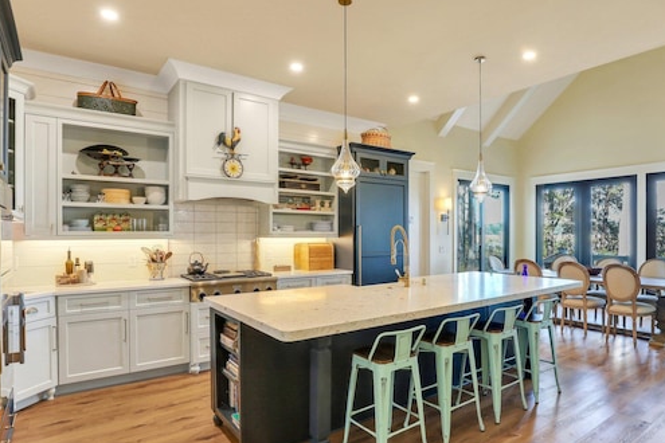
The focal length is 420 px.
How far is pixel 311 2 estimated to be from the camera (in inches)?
114

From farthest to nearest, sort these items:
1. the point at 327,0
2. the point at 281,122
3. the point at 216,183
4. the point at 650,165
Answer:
the point at 650,165, the point at 281,122, the point at 216,183, the point at 327,0

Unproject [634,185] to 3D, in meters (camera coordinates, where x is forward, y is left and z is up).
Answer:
(6.76, -5.13, 0.60)

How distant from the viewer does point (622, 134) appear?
6822 mm

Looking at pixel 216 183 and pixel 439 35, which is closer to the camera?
pixel 439 35

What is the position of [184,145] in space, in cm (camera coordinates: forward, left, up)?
(414, 140, 73)

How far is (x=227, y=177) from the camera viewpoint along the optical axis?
4343 mm

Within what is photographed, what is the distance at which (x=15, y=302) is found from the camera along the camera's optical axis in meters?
2.46

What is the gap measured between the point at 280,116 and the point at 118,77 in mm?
1782

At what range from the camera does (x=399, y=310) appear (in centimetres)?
233

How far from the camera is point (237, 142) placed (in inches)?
172

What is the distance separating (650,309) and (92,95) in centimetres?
628

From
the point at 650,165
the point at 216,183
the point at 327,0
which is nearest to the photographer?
the point at 327,0

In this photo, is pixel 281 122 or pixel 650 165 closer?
pixel 281 122

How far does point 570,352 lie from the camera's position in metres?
4.42

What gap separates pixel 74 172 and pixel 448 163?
548cm

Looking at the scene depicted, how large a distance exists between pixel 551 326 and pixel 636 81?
5.57 meters

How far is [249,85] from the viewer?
14.5 feet

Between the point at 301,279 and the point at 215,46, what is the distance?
97.5 inches

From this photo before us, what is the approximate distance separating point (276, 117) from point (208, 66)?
88 centimetres

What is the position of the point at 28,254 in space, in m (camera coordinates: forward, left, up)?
(3.83, 2.61, -0.28)

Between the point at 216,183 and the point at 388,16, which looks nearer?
the point at 388,16

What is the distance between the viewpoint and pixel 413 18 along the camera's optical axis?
307 centimetres
